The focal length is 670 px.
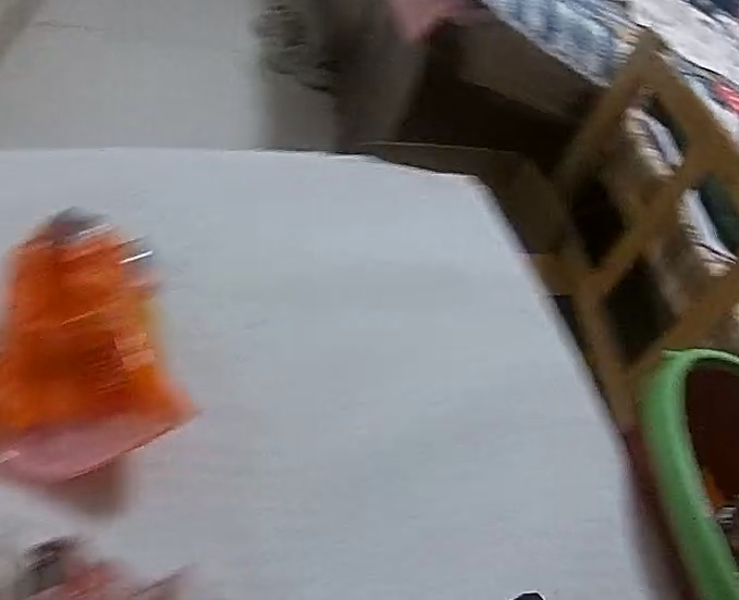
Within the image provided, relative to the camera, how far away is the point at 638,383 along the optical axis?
2.505 ft

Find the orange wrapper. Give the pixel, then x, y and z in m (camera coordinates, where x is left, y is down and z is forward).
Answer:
[64, 371], at (0.118, 0.026, 0.242)

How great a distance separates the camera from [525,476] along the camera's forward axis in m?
0.333

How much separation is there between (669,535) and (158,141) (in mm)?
1070

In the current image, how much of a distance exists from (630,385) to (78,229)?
0.689 m

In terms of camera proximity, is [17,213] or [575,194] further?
[575,194]

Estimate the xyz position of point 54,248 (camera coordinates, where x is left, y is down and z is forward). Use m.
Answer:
(0.124, -0.024, 0.248)

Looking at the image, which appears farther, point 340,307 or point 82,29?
point 82,29

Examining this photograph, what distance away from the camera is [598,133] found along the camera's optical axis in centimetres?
92.6

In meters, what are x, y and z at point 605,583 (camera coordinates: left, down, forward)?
(-0.127, 0.136, 0.308)

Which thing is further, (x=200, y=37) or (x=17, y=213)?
(x=200, y=37)

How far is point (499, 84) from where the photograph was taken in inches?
37.00

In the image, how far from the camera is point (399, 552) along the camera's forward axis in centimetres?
27.7

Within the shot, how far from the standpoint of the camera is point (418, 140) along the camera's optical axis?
3.184ft

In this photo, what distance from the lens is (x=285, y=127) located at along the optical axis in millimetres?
1302

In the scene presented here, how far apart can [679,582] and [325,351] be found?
0.228m

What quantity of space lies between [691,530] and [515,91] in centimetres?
76.9

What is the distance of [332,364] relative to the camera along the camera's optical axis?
0.334m
